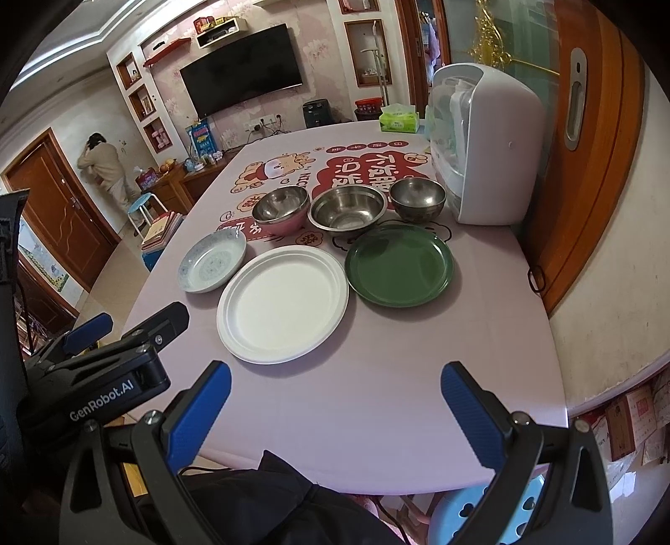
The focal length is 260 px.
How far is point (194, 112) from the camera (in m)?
1.807
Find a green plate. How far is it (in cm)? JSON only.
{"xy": [396, 266], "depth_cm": 40.4}
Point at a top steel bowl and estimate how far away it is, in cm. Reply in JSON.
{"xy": [345, 208], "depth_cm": 51.0}
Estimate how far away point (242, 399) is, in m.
0.325
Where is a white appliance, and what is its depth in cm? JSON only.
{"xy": [485, 122], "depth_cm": 25.8}
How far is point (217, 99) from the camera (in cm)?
170.9
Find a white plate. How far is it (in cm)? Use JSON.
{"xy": [284, 303], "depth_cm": 41.1}
